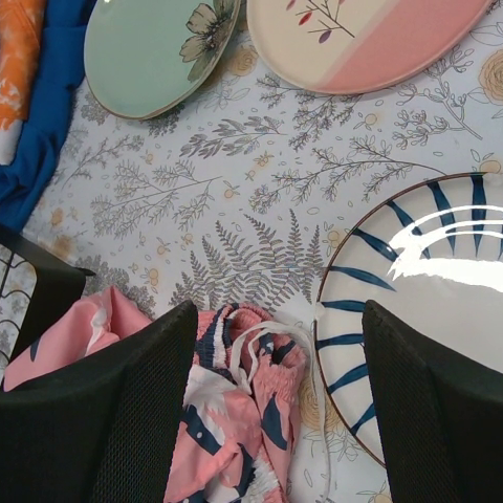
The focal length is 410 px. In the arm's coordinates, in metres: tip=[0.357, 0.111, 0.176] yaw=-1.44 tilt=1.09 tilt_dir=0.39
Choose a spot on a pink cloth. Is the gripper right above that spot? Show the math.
Pink cloth: at (236, 437)
Going straight down, the gripper lands at: (381, 315)
Offset right in the image ≈ -0.093 m
Offset up in the image ≈ -0.083 m
Image right, in the arm's axes = (cos(yaw), sin(yaw)) = (cos(-1.44), sin(-1.44)) = (0.130, -0.991)
Image up, in the arm's axes = (-sin(yaw), cos(yaw)) = (0.991, 0.130)
Move = offset right × image right + offset up × image up = -0.093 × (0.130, -0.991) + (-0.083) × (0.991, 0.130) = (-0.094, 0.081) m
Goal = tip + move = (0.357, 0.111) + (-0.094, 0.081) = (0.263, 0.192) m
Distance to move = √((-0.094)² + 0.081²) = 0.124 m
Lined up (within 0.02 m)? 0.124 ≥ 0.02, so no
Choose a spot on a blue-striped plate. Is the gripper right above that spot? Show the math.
Blue-striped plate: at (497, 264)
Going straight down, the gripper lands at: (381, 315)
Offset right in the image ≈ 0.076 m
Offset up in the image ≈ 0.031 m
Image right, in the arm's axes = (cos(yaw), sin(yaw)) = (cos(-1.44), sin(-1.44)) = (0.130, -0.991)
Image up, in the arm's axes = (-sin(yaw), cos(yaw)) = (0.991, 0.130)
Move = offset right × image right + offset up × image up = 0.076 × (0.130, -0.991) + 0.031 × (0.991, 0.130) = (0.041, -0.071) m
Goal = tip + move = (0.357, 0.111) + (0.041, -0.071) = (0.398, 0.040) m
Distance to move = √(0.041² + (-0.071)²) = 0.082 m
Lined up (within 0.02 m)? 0.082 ≥ 0.02, so no
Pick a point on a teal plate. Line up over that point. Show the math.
Teal plate: at (150, 49)
Going straight down, the gripper lands at: (381, 315)
Offset right in the image ≈ -0.220 m
Offset up in the image ≈ 0.268 m
Image right, in the arm's axes = (cos(yaw), sin(yaw)) = (cos(-1.44), sin(-1.44)) = (0.130, -0.991)
Image up, in the arm's axes = (-sin(yaw), cos(yaw)) = (0.991, 0.130)
Move = offset right × image right + offset up × image up = -0.220 × (0.130, -0.991) + 0.268 × (0.991, 0.130) = (0.237, 0.253) m
Goal = tip + move = (0.357, 0.111) + (0.237, 0.253) = (0.594, 0.364) m
Distance to move = √(0.237² + 0.253²) = 0.347 m
Lined up to begin with (within 0.02 m)? 0.347 ≥ 0.02, so no
